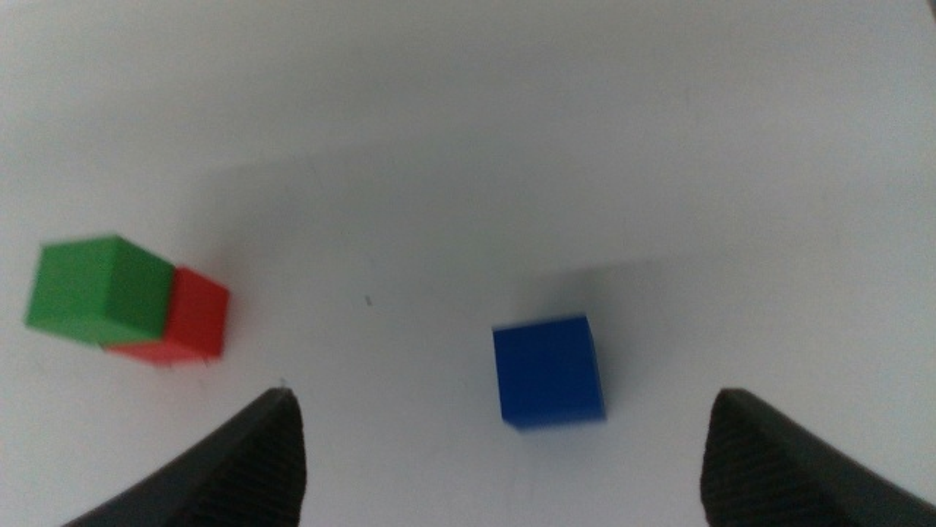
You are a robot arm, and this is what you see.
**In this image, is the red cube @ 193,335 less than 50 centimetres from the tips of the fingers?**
Yep.

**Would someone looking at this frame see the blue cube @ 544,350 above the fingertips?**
Yep.

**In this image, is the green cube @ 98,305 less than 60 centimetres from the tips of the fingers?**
Yep.

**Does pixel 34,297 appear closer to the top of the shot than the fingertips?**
Yep.

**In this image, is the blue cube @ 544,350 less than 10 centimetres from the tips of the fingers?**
Nope.

